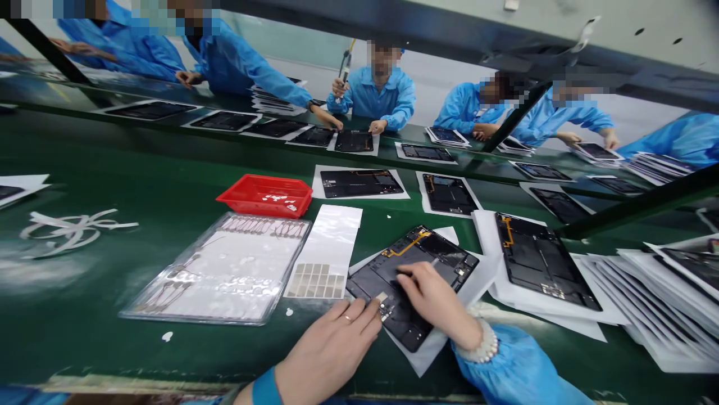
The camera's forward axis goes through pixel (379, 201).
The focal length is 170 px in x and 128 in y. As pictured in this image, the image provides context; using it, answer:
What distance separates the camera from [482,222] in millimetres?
447

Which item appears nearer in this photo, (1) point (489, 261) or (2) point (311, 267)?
(2) point (311, 267)

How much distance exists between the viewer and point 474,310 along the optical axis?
30.5cm

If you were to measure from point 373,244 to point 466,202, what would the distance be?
37.3 cm

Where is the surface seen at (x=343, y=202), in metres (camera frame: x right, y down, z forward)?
(-0.096, 0.005, 0.464)

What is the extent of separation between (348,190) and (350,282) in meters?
0.312

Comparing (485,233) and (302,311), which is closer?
(302,311)

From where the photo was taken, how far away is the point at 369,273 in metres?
0.320

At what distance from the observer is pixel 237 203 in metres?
0.337

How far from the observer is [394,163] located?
73.0 cm

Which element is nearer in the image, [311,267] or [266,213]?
[311,267]

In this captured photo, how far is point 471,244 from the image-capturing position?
455 millimetres

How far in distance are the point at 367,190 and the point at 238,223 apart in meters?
0.318

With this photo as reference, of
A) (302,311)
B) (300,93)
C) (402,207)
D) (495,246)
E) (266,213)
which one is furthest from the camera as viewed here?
(300,93)

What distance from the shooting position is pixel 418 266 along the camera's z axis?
290 mm

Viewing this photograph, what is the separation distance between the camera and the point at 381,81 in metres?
0.956

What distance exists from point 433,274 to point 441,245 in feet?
0.425

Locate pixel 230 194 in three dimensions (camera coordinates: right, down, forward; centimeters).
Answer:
(-29.2, -1.8, 34.2)

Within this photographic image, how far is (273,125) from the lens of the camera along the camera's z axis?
2.539ft

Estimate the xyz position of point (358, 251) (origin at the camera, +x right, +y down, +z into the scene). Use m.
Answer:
(-0.043, 0.136, 0.354)

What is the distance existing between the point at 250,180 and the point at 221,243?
176 mm

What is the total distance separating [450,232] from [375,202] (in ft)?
0.703

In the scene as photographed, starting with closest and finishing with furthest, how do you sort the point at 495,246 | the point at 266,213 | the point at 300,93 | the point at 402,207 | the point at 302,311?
1. the point at 302,311
2. the point at 266,213
3. the point at 495,246
4. the point at 402,207
5. the point at 300,93
